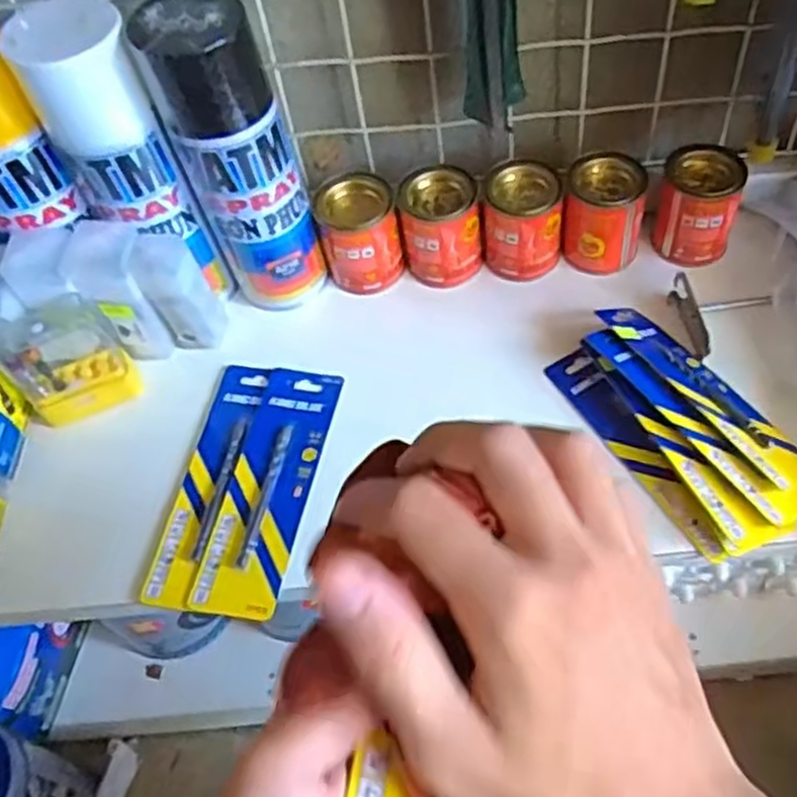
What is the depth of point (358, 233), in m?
0.522
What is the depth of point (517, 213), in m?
0.521
